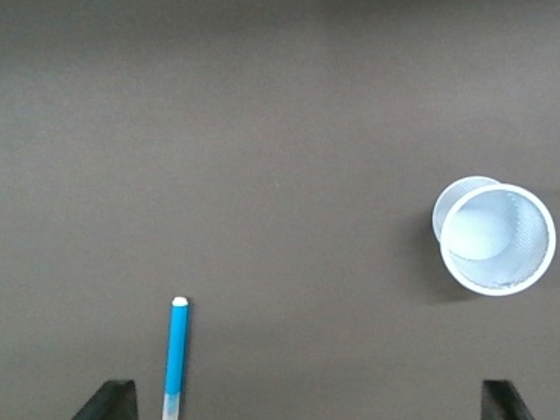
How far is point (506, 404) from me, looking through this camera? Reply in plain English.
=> About 0.130 meters from the camera.
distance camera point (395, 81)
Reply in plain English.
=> That's 0.543 meters.
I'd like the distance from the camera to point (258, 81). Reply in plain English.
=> It's 0.564 meters away.
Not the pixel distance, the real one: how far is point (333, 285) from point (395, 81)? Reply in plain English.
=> Best guess: 0.205 meters.
